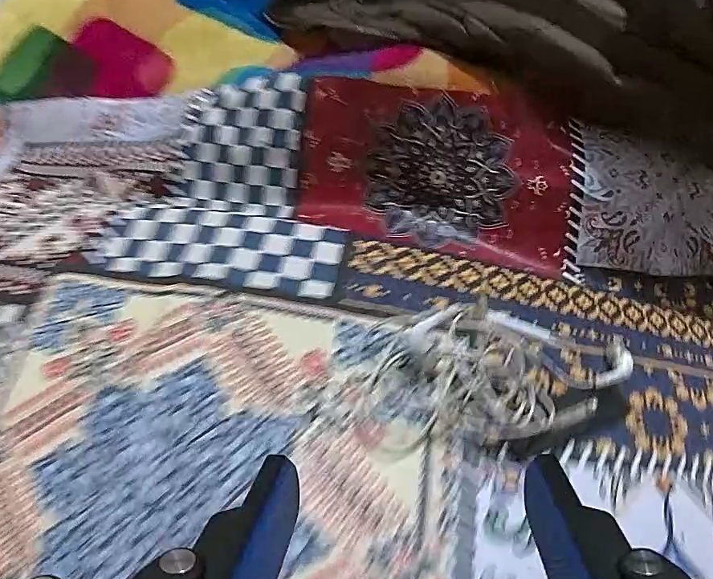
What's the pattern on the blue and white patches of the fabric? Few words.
Checkerboard squares
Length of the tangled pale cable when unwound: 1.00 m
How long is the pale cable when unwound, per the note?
1.00 m
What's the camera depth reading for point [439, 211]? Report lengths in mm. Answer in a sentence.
That's 362 millimeters.
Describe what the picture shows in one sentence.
An open gripper is above a tangled bundle of pale cable lying on a patchwork of patterned rugs or fabric, with a brightly coloured cloth and something dark at the top.
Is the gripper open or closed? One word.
Open
